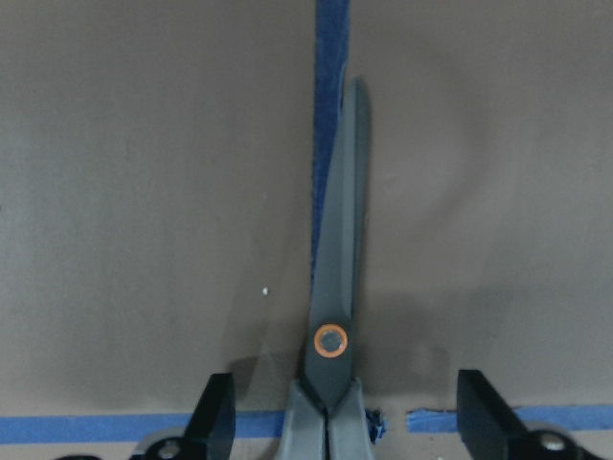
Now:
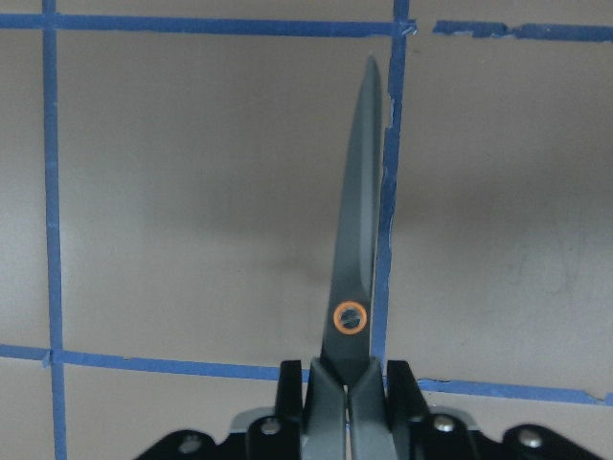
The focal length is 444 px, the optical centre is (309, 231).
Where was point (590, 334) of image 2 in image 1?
out of view
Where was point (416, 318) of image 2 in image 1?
[399, 285]
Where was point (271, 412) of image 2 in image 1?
on the gripper
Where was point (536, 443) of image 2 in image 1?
on the gripper
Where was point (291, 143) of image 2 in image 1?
out of view
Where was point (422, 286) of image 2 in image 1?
[412, 214]
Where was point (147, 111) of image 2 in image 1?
out of view
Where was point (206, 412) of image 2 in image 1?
out of view
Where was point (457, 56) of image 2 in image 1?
out of view
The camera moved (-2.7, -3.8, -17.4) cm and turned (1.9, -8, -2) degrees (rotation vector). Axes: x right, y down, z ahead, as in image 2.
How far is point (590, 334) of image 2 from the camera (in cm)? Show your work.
In image 1: out of view, so can't triangulate
Depth by eye ≈ 30.8 cm
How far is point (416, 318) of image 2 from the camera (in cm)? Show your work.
In image 1: (399, 285)
Lens distortion: small
With the camera's turn undone = (399, 285) rotated by (-1.9, 8, 2) degrees = (464, 307)
Shift in x = 464 − 416 = 48 px
Pixels from centre = 464 − 309 = 155 px
Depth = (focal length × move right − pixels from centre × move ahead) ÷ shift = (444 × (-2.7) − 155 × (-17.4)) ÷ 48 = (-1198.8 − (-2697)) ÷ 48 = 1498.2 ÷ 48 = 31.2 cm
